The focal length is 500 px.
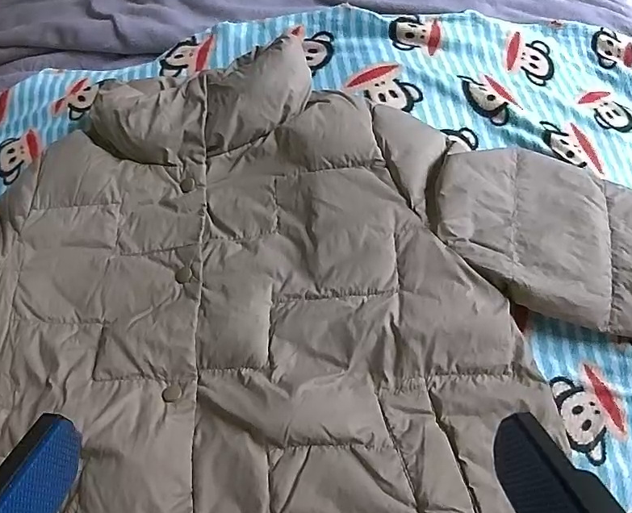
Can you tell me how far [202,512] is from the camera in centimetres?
30.1

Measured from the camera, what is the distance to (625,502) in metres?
0.305

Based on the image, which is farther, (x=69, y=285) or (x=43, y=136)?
(x=43, y=136)

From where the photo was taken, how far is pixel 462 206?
0.414 meters

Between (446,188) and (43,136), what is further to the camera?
(43,136)

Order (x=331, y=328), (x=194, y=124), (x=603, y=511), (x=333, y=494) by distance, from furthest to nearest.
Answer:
1. (x=194, y=124)
2. (x=331, y=328)
3. (x=333, y=494)
4. (x=603, y=511)

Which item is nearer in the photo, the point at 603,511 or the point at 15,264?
the point at 603,511

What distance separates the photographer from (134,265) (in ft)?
1.334

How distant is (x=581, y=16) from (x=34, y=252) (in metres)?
0.775

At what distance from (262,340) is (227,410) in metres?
0.060

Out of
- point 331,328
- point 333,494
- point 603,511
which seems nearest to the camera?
point 603,511

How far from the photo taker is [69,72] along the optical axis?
605mm

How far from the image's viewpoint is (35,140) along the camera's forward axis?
54.5 cm

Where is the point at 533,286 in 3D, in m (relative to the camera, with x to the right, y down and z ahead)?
(0.176, 0.023, 0.374)

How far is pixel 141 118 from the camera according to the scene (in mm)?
465

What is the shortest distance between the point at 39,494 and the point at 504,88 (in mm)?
591

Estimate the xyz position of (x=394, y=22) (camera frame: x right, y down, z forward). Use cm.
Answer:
(10.1, -29.5, 57.0)

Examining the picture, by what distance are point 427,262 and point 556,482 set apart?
31.7cm

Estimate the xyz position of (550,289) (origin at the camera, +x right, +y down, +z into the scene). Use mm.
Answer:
(191, 26, 373)

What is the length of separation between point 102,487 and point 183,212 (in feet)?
0.807

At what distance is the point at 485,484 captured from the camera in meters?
0.305

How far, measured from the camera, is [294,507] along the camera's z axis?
0.299 meters

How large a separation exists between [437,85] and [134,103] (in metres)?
0.332
